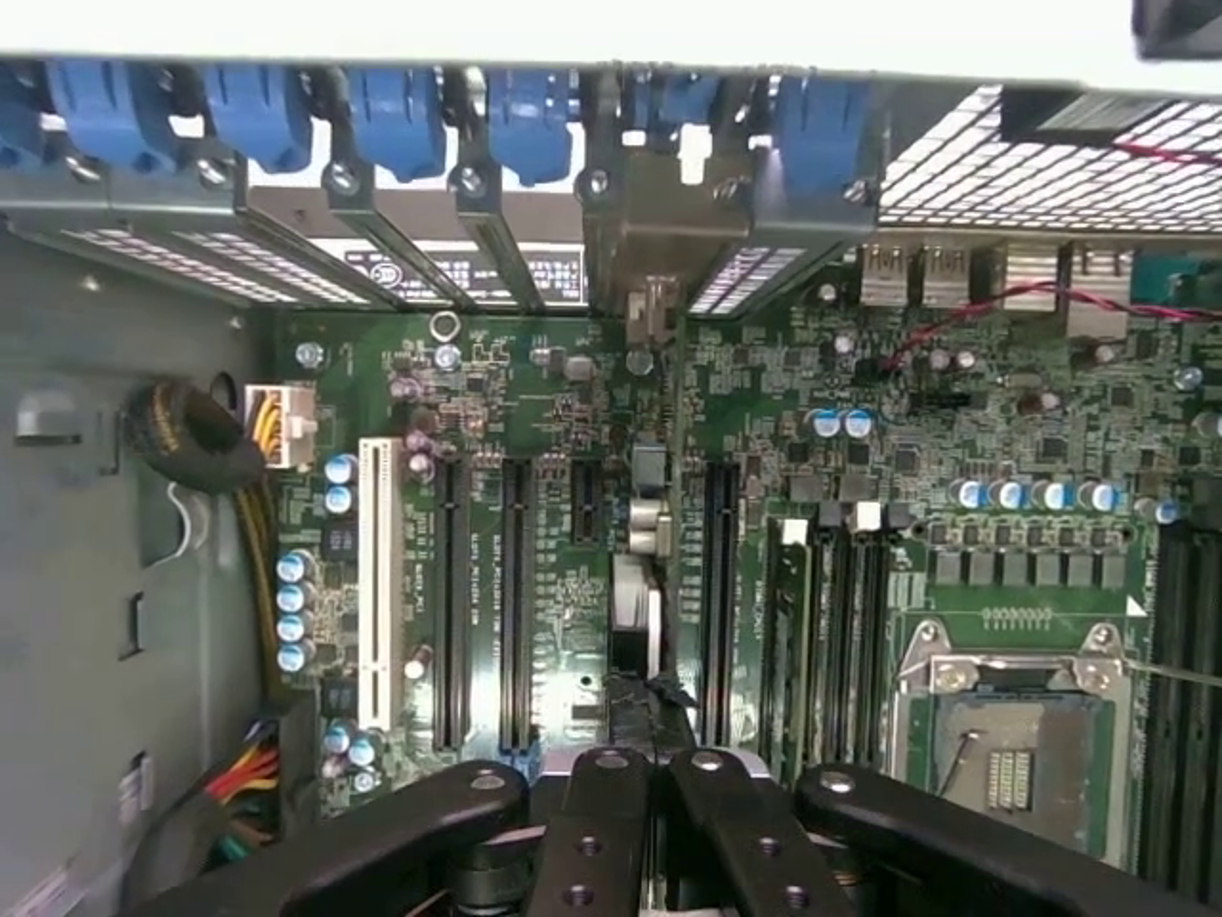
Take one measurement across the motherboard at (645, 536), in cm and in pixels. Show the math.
True size: about 27.3 cm
Edge pixels: (281, 513), (1155, 570)
Apparent size = sqrt((1155 - 281)^2 + (570 - 513)^2) = 876 px
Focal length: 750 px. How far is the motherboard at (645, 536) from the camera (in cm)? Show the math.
Depth = focal length * true size / apparent size = 750 * 27.3 / 876 = 23.4 cm
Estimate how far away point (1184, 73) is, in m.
0.08
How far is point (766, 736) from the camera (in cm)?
23.4
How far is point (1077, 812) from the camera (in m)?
0.24
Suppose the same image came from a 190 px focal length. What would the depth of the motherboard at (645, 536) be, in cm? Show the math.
Depth = focal length * true size / apparent size = 190 * 27.3 / 876 = 5.9 cm
